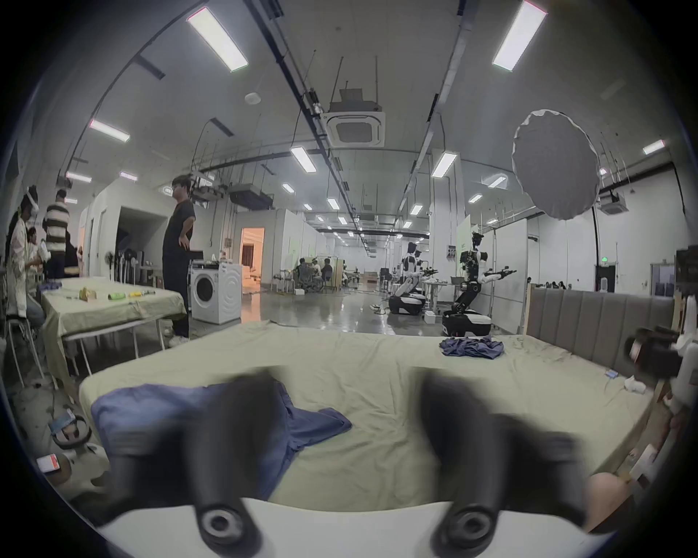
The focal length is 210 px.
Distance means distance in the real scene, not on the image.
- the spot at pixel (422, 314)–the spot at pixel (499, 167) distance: 6.77 m.
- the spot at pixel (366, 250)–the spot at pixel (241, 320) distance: 6.47 m.
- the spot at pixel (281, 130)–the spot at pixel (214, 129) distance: 2.39 m.
